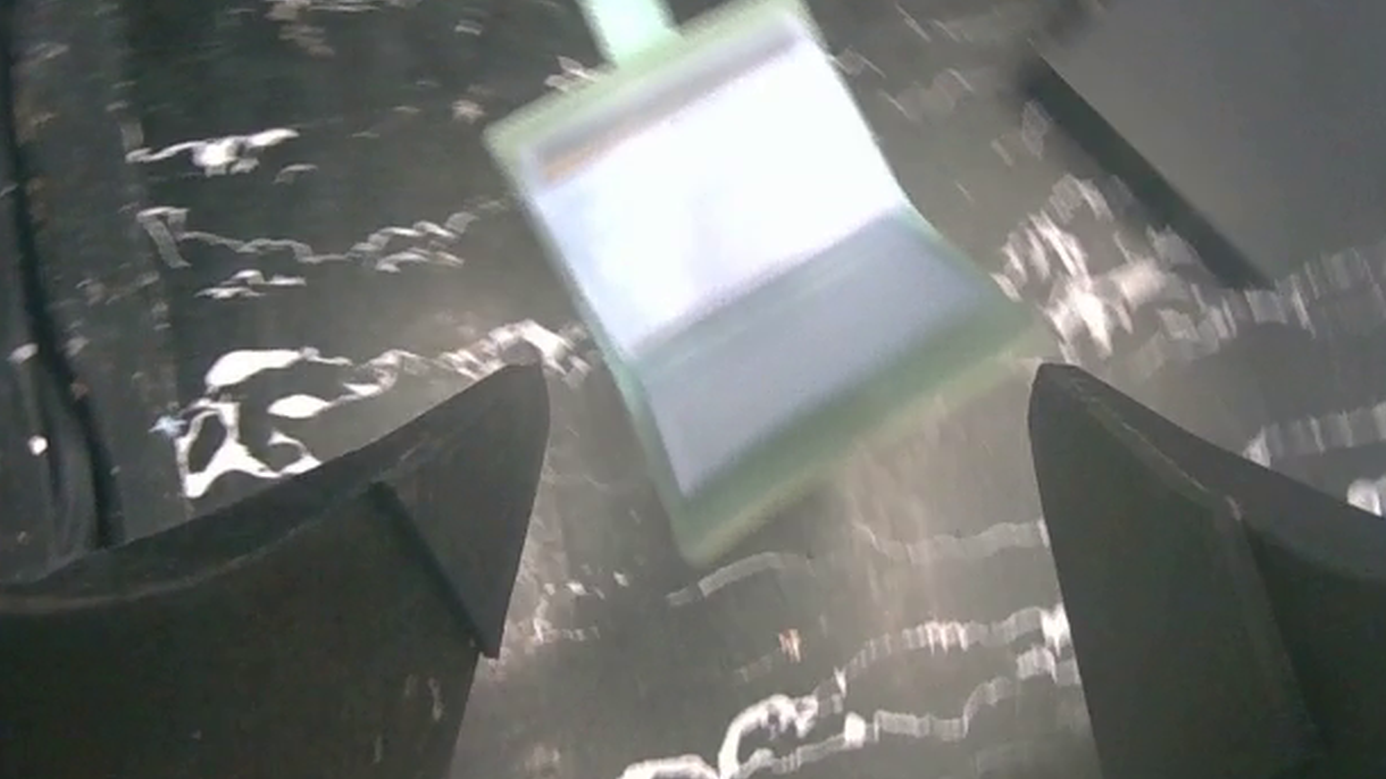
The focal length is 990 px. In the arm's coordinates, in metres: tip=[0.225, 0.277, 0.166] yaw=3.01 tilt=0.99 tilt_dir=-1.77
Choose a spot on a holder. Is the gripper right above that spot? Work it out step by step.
Holder: at (744, 273)
Where the gripper would land: (716, 371)
Error right in the image ≈ 0.008 m
Error up in the image ≈ 0.027 m
Image right, in the arm's axes = (cos(yaw), sin(yaw)) = (cos(3.01), sin(3.01)) = (-0.991, 0.131)
Image up, in the arm's axes = (-sin(yaw), cos(yaw)) = (-0.131, -0.991)
Move = error right · image right + error up · image up = 0.008 · (-0.991, 0.131) + 0.027 · (-0.131, -0.991) = (-0.011, -0.026) m
Target = tip + move = (0.225, 0.277) + (-0.011, -0.026) = (0.214, 0.251) m
Distance to move = √((-0.011)² + (-0.026)²) = 0.028 m
Lined up (within 0.02 m)? 0.028 ≥ 0.02, so no
